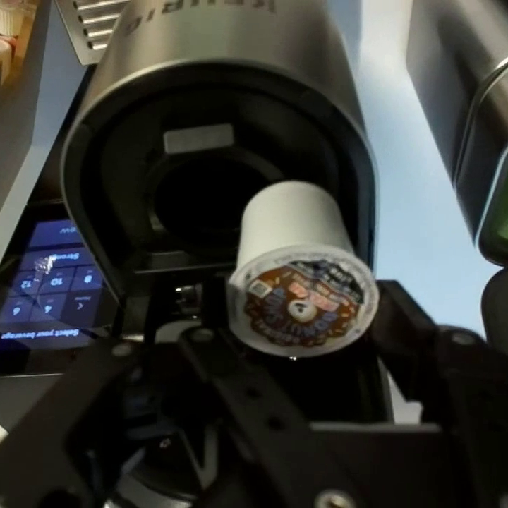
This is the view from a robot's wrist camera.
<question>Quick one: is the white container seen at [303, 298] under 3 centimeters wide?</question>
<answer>No</answer>
